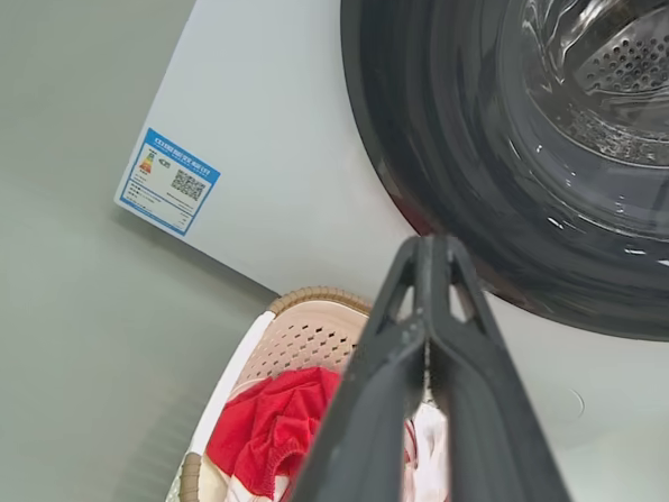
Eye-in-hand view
Guess how far pixel (27, 25) is from the lens.
(1) 69.2 cm (2) 615.2 cm (3) 296.9 cm (4) 143.3 cm
(1) 69.2 cm
depth from camera for pixel (318, 33)
(1) 83.1 cm (2) 39.0 cm (3) 378.2 cm (4) 177.3 cm
(2) 39.0 cm
Order pixel (23, 427) and pixel (95, 25) by distance to the camera: which is closest?
(1) pixel (23, 427) (2) pixel (95, 25)
(1) pixel (23, 427)
the depth at pixel (303, 267)?
(1) 56.4 cm (2) 33.5 cm
(1) 56.4 cm
How far off is pixel (345, 246) from whoever took this picture?
(1) 52.5 cm (2) 112.0 cm
(1) 52.5 cm
Where along the depth axis is pixel (167, 136), counting from the camera?
(1) 24.4 cm (2) 50.6 cm (3) 11.7 cm
(2) 50.6 cm
Estimate how far pixel (23, 427) lies from pixel (318, 33) in the physical scene.
(1) 38.6 cm (2) 82.1 cm (3) 18.2 cm (4) 174.7 cm
(1) 38.6 cm
